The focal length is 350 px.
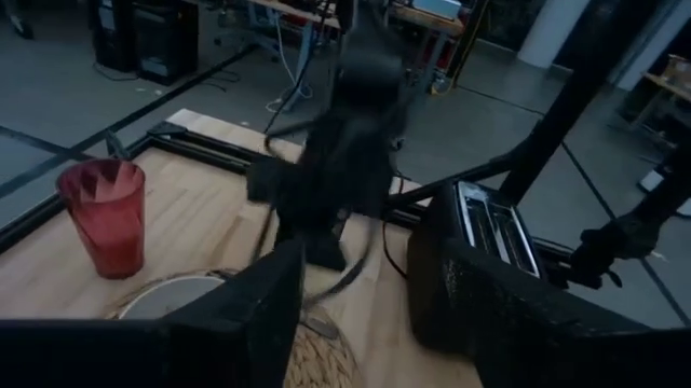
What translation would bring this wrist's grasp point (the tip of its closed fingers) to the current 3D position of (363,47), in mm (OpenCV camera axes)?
(6, -175, 253)

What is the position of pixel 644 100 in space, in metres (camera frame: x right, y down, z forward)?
(4.257, -1.390, 4.969)

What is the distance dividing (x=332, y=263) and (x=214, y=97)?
113.72 inches

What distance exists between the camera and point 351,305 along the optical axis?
1.854 feet

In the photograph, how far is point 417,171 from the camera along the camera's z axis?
269.0 cm

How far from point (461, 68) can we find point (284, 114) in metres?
2.973

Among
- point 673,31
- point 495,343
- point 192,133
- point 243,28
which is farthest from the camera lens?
point 673,31

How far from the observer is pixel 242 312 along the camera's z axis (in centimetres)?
6.2

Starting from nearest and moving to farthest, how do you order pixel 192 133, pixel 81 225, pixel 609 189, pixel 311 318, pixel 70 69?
pixel 81 225 → pixel 311 318 → pixel 192 133 → pixel 70 69 → pixel 609 189

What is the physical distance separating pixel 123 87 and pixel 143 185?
2.744 m

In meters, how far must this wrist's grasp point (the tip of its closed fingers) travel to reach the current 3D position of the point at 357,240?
0.583

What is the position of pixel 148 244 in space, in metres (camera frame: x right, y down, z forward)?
(-0.319, 0.075, 0.556)

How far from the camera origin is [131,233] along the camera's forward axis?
0.462 m

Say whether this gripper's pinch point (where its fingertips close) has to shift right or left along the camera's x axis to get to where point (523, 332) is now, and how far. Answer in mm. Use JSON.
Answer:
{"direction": "right", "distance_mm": 24}

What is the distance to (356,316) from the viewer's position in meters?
0.552

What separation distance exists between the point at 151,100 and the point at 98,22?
2.437ft

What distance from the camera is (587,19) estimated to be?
206.17 inches

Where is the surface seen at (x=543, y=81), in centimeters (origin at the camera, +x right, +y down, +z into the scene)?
(313.2, -185.9, 554.7)

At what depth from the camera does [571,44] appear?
550.3 centimetres

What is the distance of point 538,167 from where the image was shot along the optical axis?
61.0 cm

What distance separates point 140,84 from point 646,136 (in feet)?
20.550

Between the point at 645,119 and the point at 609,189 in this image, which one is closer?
the point at 609,189

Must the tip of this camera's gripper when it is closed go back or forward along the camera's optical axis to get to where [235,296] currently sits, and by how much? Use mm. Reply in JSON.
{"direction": "back", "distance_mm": 42}

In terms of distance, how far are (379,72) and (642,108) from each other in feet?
20.705

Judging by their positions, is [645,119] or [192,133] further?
[645,119]

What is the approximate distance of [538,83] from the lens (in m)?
5.419

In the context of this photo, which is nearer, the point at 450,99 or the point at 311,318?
the point at 311,318
